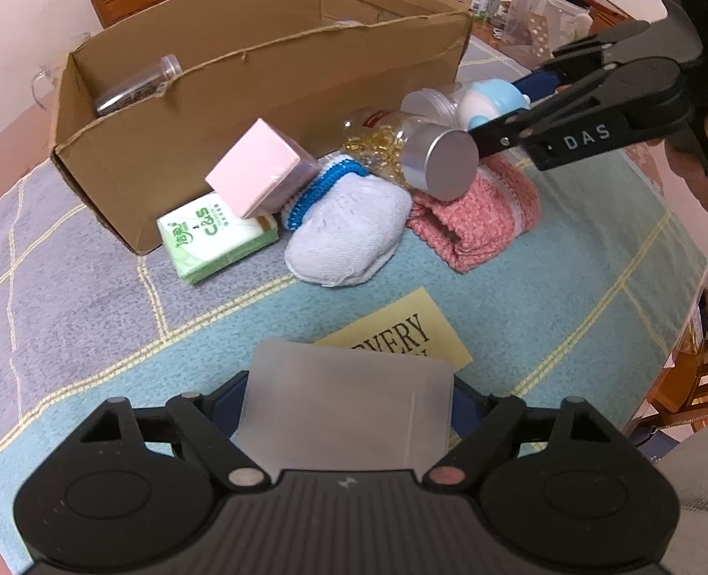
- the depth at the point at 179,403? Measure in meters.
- 0.087 m from the camera.
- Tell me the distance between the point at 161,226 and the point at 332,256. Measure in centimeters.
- 9.5 cm or so.
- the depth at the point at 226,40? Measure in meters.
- 0.285 m, roughly.
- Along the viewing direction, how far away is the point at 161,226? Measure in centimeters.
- Close to 16.2 cm.
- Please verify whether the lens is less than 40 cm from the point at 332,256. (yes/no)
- Yes.
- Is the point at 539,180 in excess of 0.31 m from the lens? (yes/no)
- No.
